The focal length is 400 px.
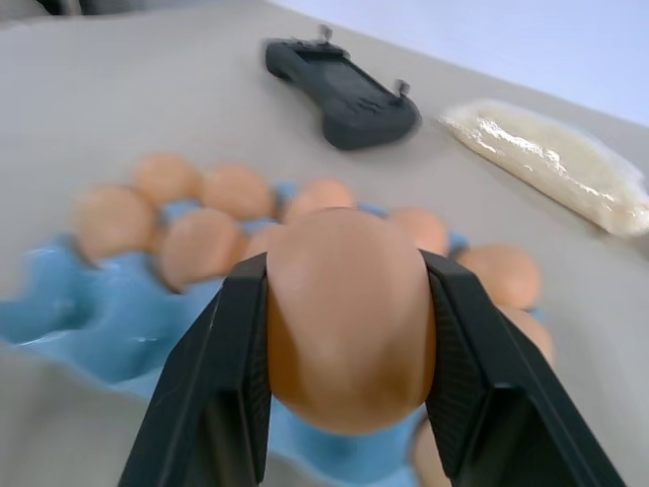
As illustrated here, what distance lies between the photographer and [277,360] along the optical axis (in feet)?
0.248

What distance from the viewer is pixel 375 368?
0.071 metres

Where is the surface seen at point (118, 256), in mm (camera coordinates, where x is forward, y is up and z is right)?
(185, -5, -94)

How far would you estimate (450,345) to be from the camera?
68mm

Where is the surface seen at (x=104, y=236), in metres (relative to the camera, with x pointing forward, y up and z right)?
(0.183, 0.004, -0.099)

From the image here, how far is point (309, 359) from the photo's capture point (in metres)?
0.072

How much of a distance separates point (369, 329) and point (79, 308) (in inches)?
6.50

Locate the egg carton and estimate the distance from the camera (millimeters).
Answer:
(91, 315), 179 millimeters

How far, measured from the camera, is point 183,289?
0.179m

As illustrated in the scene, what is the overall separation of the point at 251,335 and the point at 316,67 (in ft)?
1.305

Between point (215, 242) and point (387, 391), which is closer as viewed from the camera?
point (387, 391)

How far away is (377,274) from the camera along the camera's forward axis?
0.074 metres

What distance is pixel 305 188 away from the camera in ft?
0.793

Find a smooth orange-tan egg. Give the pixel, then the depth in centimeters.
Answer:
(349, 317), 7.1 centimeters

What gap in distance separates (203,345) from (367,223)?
0.133 feet

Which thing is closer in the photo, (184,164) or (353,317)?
(353,317)

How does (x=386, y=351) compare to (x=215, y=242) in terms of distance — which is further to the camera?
(x=215, y=242)

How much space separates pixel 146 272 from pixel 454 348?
6.12 inches

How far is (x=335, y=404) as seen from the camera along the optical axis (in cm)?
7.2
